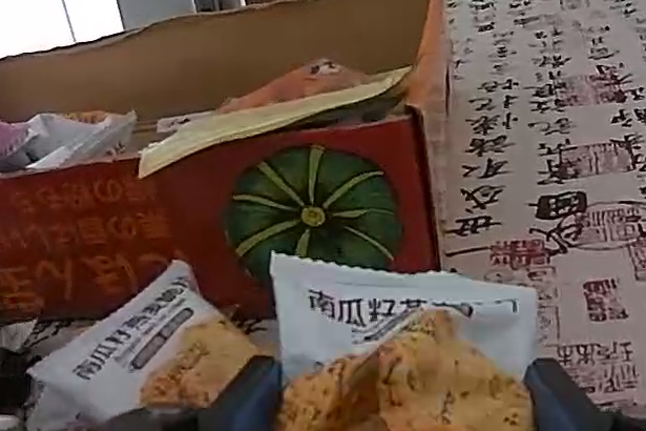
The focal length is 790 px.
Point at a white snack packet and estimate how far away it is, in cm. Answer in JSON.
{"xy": [329, 307], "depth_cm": 14.1}
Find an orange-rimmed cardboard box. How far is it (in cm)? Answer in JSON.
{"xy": [66, 241], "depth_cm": 26.0}
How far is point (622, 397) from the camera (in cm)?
20.8
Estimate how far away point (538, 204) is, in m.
0.319
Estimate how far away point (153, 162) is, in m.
0.233
